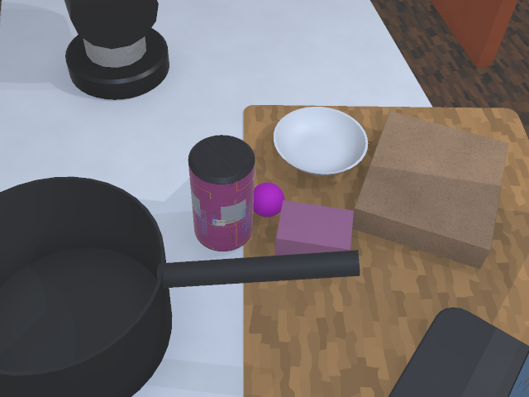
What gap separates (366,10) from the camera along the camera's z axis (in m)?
0.982

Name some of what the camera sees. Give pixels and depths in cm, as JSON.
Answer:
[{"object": "bowl", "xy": [320, 141], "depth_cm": 77.9}, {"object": "ball", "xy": [268, 199], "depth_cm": 67.3}]

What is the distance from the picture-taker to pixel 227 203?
23.64 inches

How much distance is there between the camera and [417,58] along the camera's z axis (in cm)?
243.6

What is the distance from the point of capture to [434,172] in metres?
0.705

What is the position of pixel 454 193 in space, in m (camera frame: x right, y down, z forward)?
(0.215, -0.005, 0.685)

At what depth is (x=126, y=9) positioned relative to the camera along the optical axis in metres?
0.735

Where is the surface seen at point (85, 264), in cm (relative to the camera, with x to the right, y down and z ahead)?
(-19.2, 7.1, 65.0)

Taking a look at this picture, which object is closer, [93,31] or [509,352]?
[509,352]

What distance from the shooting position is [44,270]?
0.643 meters

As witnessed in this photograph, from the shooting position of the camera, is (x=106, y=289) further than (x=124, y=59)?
No

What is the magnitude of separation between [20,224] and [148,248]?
0.424ft

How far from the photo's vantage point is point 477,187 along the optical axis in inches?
27.28

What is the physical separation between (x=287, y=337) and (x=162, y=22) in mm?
560

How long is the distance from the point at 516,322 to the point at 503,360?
2.19 inches

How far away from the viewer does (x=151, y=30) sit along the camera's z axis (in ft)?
2.849

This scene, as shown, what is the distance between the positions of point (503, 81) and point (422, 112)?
1730 millimetres

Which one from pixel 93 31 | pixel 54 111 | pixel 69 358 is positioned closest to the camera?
pixel 69 358
